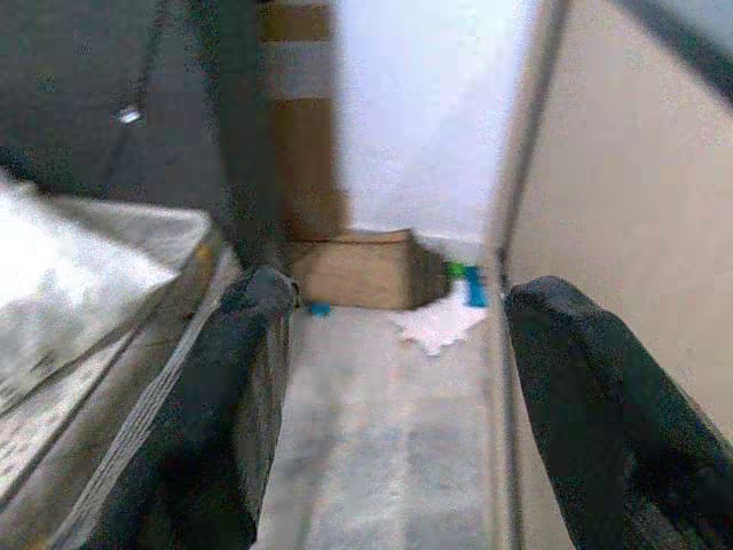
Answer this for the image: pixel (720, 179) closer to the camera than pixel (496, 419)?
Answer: Yes
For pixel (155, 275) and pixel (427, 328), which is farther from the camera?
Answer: pixel (427, 328)
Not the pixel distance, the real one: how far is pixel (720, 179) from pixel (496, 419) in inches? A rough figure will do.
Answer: 25
